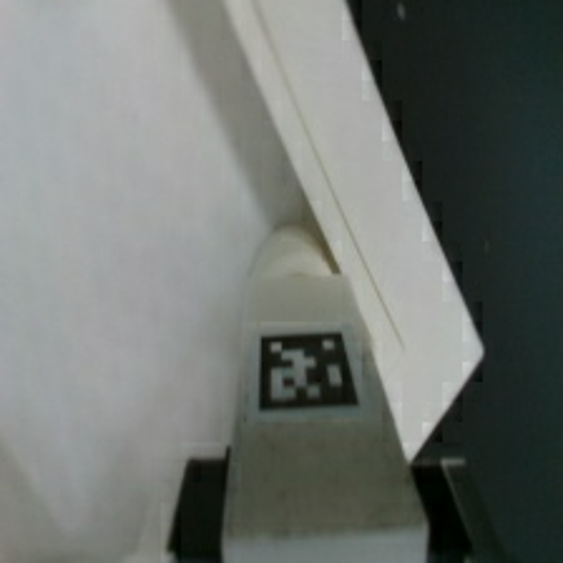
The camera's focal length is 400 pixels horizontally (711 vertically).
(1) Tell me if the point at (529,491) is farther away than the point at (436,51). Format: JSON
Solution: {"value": true}
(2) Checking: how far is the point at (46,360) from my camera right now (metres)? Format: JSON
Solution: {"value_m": 0.149}
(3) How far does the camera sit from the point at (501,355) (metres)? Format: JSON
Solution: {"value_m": 0.167}
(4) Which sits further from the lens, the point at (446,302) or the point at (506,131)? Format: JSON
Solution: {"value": "point at (506,131)"}
